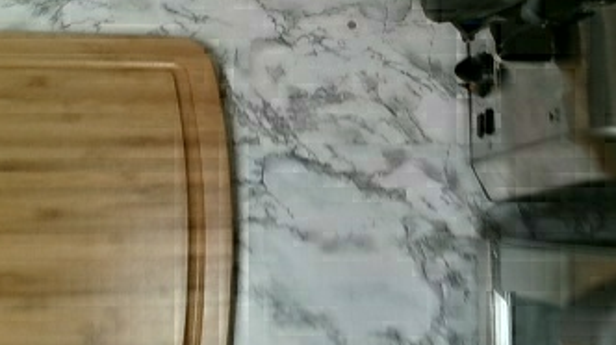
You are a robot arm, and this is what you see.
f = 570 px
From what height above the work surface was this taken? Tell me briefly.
It's 39.2 cm up.
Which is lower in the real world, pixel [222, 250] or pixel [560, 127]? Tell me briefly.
It's pixel [222, 250].
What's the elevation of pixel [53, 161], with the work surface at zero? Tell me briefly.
Its height is 1.8 cm.
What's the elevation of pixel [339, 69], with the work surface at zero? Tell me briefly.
Its height is 0.0 cm.
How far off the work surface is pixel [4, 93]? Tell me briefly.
It's 1.8 cm up.
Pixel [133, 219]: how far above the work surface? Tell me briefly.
It's 1.8 cm up.
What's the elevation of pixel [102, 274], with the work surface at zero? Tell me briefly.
Its height is 1.8 cm.
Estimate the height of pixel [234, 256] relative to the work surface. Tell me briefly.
It's 0.0 cm up.
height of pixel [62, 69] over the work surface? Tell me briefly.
It's 1.8 cm up.
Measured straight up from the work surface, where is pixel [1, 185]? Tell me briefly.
Its height is 1.8 cm.
